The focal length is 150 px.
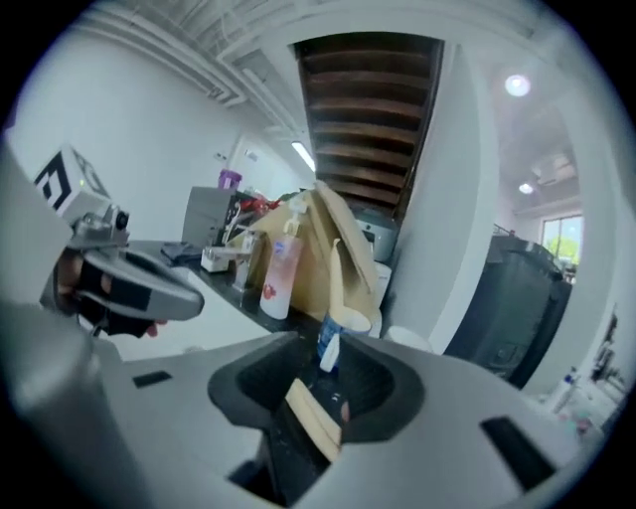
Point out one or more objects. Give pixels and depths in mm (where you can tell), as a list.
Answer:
- beige toothbrush (336, 273): 223 mm
- blue cup (336, 336)
- flat beige stick (313, 416)

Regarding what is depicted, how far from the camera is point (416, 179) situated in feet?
5.766

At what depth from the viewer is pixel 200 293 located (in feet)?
0.373

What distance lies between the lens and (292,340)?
9.4cm

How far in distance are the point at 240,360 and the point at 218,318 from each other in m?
0.279

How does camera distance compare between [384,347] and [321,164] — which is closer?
[384,347]

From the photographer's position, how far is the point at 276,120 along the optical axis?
1831 millimetres

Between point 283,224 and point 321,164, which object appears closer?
point 283,224

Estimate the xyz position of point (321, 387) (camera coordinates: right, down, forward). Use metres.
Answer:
(0.003, 0.196, 0.182)

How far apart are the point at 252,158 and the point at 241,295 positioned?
9.183ft

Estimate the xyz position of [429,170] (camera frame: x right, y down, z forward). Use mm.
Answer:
(1065, -827, 1141)

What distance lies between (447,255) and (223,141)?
111.04 inches

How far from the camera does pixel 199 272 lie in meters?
0.385

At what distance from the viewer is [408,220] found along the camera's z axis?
1.673m

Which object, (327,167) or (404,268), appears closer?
(404,268)

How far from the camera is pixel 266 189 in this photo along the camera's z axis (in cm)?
276.9

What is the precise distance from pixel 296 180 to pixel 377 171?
7.700ft

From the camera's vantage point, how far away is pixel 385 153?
1.413 m
